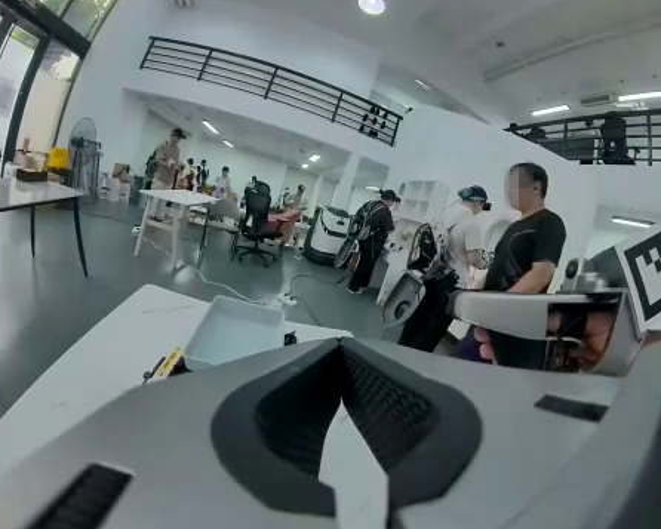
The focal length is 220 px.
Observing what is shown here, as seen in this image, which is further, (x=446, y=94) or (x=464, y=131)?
(x=446, y=94)

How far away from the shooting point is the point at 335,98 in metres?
3.911

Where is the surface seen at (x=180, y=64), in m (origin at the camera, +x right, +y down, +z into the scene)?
(-3.282, -3.969, 3.012)

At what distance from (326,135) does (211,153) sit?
9.484ft

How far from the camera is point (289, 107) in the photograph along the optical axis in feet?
12.544

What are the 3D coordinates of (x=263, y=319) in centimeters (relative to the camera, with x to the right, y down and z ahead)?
(-15.9, 13.3, 52.9)

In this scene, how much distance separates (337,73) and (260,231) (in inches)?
152.39

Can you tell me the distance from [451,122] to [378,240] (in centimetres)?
242.8

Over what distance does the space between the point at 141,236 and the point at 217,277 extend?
101.3cm

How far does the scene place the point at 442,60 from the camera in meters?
3.271

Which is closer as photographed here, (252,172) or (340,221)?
(340,221)

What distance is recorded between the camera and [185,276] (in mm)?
2247

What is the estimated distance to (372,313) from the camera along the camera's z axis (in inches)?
106.17

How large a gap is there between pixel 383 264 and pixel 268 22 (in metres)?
5.564

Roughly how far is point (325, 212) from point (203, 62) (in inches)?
161.71

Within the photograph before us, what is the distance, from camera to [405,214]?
3.328 metres

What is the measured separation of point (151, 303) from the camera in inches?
22.47

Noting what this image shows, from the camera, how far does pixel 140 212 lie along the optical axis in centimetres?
330.8

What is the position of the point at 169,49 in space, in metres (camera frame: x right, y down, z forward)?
(-3.540, -4.267, 2.769)

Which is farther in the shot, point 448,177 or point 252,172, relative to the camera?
point 252,172

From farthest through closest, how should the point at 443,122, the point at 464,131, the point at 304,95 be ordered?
the point at 304,95 > the point at 443,122 > the point at 464,131

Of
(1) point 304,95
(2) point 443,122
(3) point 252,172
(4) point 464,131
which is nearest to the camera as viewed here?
(4) point 464,131

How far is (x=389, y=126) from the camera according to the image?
440.6cm
